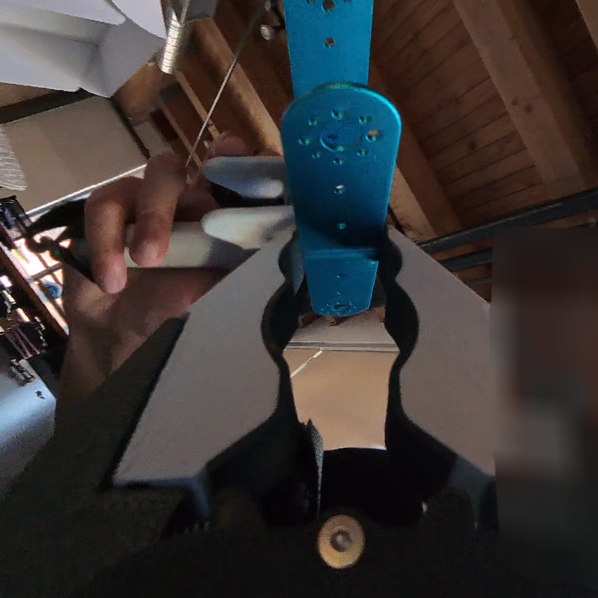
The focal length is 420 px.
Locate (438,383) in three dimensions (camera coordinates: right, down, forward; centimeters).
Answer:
(2.7, 1.5, 7.6)

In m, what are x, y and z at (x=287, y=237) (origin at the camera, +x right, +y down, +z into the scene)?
(-0.002, -0.018, 0.121)

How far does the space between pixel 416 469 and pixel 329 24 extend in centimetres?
9.7

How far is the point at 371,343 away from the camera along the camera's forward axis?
14.007ft

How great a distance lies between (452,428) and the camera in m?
0.068

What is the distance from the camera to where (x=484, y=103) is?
255.5 cm

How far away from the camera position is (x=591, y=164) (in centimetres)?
213.9

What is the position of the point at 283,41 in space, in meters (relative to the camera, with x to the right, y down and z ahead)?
(-0.098, -2.409, 3.791)

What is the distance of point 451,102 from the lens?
2.763m

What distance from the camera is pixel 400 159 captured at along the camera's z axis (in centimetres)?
310.8

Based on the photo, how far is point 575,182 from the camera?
211.7cm

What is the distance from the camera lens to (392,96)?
3.159 metres

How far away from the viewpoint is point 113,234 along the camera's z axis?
0.221m
